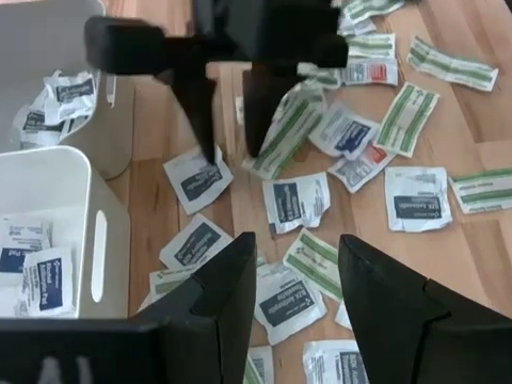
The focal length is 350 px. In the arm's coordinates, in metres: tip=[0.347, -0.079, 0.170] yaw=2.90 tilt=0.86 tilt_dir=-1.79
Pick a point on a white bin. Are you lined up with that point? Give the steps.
White bin: at (40, 182)
Where the gripper would land if lowered straight down: (293, 329)
Error right in the picture ~ -0.184 m
Error up in the picture ~ 0.094 m
Picture right, in the arm's axes = (cos(yaw), sin(yaw)) = (cos(2.90), sin(2.90)) = (-0.971, 0.239)
Picture up, in the arm's axes = (-sin(yaw), cos(yaw)) = (-0.239, -0.971)
Move = error right * picture right + error up * picture up = -0.184 * (-0.971, 0.239) + 0.094 * (-0.239, -0.971) = (0.156, -0.135) m
Target = tip + move = (0.347, -0.079) + (0.156, -0.135) = (0.503, -0.214) m
Length of the move = sqrt(0.156**2 + (-0.135)**2) = 0.206 m
Lined up (within 0.02 m)? 0.206 >= 0.02, so no
